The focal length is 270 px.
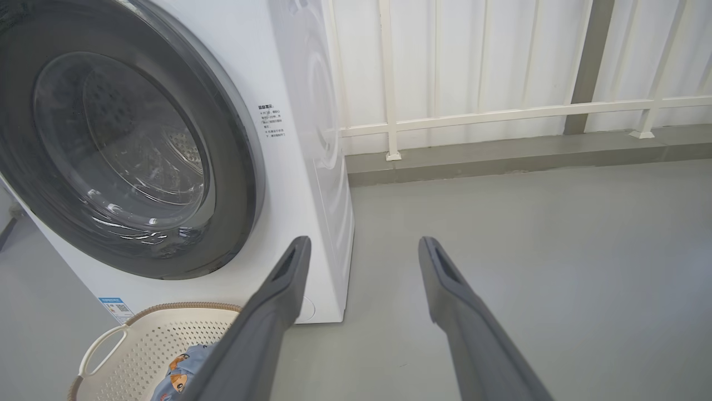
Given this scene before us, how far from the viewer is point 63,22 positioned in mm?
318

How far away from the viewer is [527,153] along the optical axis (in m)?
1.137

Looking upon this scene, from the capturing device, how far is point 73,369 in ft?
1.989

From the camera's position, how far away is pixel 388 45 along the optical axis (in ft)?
3.427

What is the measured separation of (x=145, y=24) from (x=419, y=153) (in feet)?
3.694

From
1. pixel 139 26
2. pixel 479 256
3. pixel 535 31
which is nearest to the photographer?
pixel 139 26

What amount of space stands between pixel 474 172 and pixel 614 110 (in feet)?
1.917

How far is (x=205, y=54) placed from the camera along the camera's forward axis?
0.342 metres

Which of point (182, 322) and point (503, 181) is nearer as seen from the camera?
point (182, 322)

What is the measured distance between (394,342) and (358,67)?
1.002 m

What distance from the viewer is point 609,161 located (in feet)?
3.447

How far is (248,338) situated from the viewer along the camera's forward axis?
6.5 centimetres

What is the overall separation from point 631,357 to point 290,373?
62.5cm

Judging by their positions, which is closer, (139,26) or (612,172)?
(139,26)

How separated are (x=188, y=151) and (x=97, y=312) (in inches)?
26.62

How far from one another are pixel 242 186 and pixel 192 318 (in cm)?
36.9

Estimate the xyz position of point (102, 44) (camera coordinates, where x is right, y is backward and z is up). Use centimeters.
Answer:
(-31.7, -33.3, 19.6)

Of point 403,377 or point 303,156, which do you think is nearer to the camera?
point 303,156

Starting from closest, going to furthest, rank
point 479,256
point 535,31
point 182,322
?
1. point 182,322
2. point 479,256
3. point 535,31

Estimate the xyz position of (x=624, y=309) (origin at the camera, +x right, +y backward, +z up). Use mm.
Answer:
(557, -543, -225)

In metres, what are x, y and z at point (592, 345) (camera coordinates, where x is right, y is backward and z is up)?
(0.445, -0.495, -0.270)

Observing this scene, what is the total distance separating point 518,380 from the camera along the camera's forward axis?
0.183 ft

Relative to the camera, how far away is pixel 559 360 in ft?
1.590
